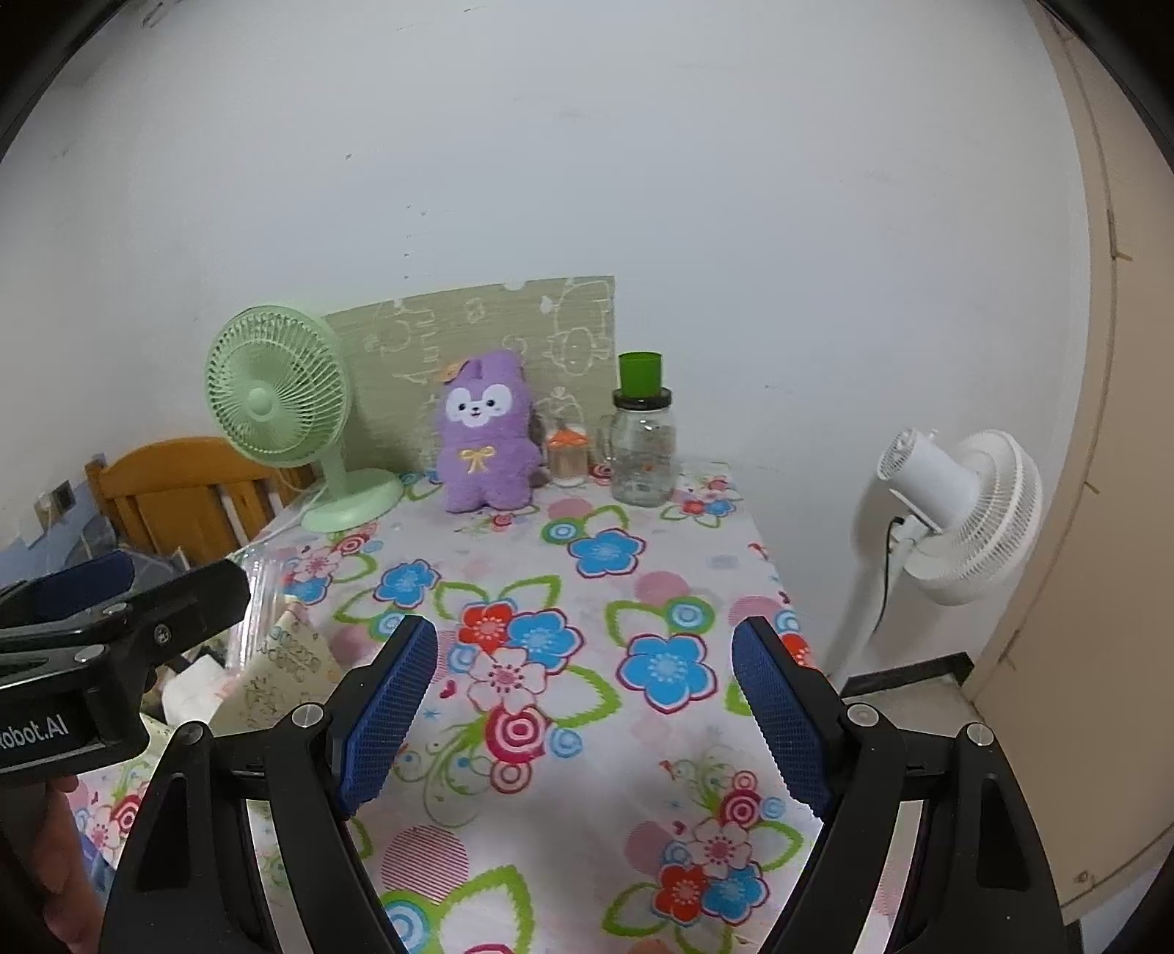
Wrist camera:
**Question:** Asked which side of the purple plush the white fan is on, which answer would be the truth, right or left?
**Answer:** right

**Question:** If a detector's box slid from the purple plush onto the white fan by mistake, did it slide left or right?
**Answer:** right

